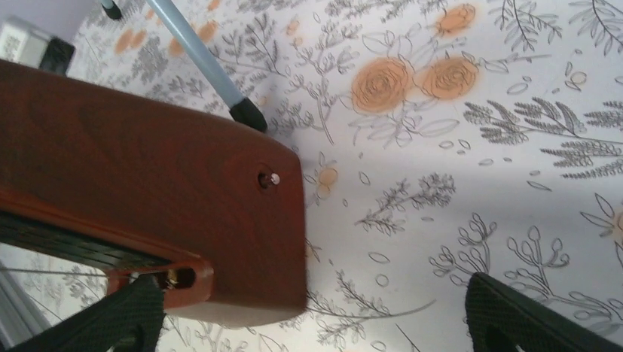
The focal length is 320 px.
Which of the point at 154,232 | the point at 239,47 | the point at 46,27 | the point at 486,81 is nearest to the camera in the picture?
the point at 154,232

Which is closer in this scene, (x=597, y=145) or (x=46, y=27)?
(x=597, y=145)

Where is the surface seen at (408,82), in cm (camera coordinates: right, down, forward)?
(5.8, -5.6, 19.2)

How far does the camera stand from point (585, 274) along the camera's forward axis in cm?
12.4

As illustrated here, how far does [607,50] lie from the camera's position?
14.5 centimetres

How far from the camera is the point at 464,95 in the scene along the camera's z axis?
0.564 feet

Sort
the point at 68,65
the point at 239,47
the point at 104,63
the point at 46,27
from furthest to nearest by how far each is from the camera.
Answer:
the point at 46,27 → the point at 104,63 → the point at 239,47 → the point at 68,65

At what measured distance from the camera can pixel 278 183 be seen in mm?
183

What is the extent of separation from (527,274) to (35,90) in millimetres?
199

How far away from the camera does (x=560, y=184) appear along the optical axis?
13.7cm

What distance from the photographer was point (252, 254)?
15.4cm

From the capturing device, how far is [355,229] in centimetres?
17.9

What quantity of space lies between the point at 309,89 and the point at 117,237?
159 mm

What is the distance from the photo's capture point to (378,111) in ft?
0.64

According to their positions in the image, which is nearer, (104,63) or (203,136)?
(203,136)

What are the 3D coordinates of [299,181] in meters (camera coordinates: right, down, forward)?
(-0.007, 0.004, 0.202)

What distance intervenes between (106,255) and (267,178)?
0.270ft

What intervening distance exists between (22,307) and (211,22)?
385 mm

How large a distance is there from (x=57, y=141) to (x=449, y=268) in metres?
0.17

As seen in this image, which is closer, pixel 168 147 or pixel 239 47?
pixel 168 147

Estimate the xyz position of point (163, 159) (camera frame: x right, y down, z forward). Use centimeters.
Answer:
(-6.2, -0.7, 13.4)

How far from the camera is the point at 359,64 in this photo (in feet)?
0.71

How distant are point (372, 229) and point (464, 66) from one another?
0.10 meters
